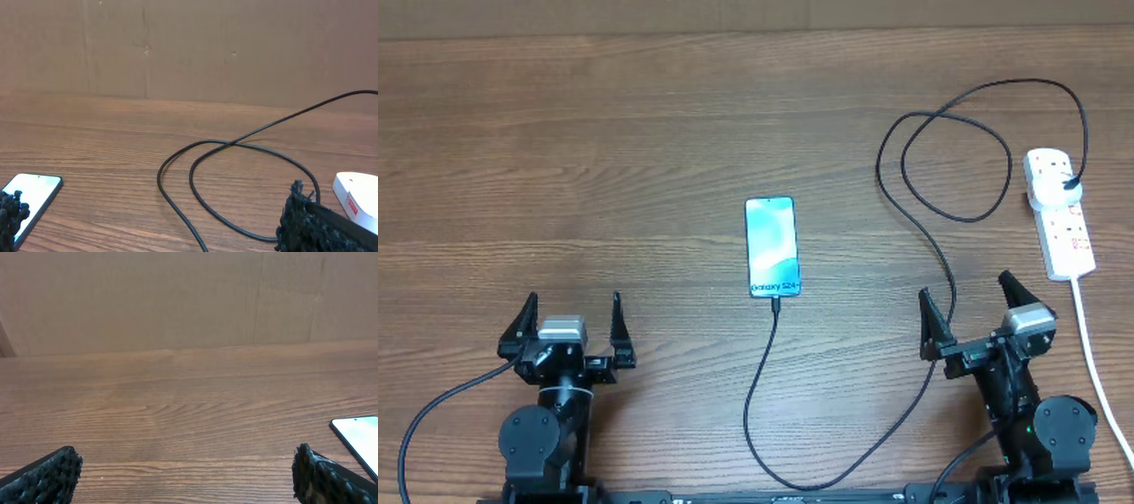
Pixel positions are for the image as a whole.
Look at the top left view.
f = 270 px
(1) Should the jaws be shifted right to match up with the phone near <34, 191>?
Solution: no
(2) By how much, and which way, is the power strip near <373, 196> off to the side of the gripper?
Solution: Roughly 22.2 cm to the right.
(3) if the hand moves 9 cm straight ahead, does it still fall short of the phone near <34, 191>
Solution: yes
(4) How far ahead of the fingertips, along the gripper's axis, is the power strip near <373, 196>?
Solution: 14.0 cm ahead.
